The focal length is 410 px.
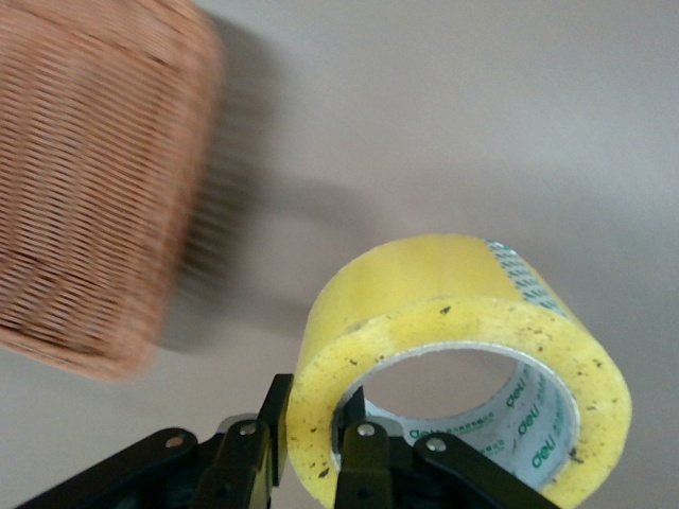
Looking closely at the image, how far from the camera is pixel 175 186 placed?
26.7 centimetres

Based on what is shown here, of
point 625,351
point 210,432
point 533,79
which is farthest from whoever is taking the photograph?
point 210,432

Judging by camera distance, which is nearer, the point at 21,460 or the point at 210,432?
the point at 210,432

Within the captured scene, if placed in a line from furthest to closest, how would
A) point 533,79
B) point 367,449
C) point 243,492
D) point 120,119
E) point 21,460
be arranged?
point 21,460, point 120,119, point 533,79, point 367,449, point 243,492

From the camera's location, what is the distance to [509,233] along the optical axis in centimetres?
28.4

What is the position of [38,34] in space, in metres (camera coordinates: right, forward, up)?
(-0.196, 0.263, 0.145)

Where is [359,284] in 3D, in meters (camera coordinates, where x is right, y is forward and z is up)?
(0.006, 0.144, -0.009)

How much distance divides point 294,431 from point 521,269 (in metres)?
0.09

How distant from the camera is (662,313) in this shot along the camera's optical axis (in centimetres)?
29.3

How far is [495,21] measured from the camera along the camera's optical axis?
24.6 centimetres

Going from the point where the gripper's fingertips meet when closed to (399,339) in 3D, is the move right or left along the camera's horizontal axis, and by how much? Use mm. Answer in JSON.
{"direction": "right", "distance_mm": 27}

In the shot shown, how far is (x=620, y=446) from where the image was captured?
5.17 inches

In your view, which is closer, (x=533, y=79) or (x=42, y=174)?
(x=533, y=79)

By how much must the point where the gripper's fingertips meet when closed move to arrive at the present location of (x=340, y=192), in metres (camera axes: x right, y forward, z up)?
(0.008, 0.120, 0.108)

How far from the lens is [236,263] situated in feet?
1.00

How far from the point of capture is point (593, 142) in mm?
262

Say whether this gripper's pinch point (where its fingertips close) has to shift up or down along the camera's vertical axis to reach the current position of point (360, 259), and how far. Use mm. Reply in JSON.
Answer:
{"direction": "up", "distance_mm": 62}

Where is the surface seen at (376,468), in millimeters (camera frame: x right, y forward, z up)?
(8, 104, -53)

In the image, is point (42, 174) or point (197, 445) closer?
point (197, 445)

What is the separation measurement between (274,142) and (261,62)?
0.165ft

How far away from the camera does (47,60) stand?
10.55 inches

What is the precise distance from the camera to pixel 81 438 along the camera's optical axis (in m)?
0.37

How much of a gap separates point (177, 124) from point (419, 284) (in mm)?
216

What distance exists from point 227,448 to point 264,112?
217 millimetres

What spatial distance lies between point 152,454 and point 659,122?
0.32m

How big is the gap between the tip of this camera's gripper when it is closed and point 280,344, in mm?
166
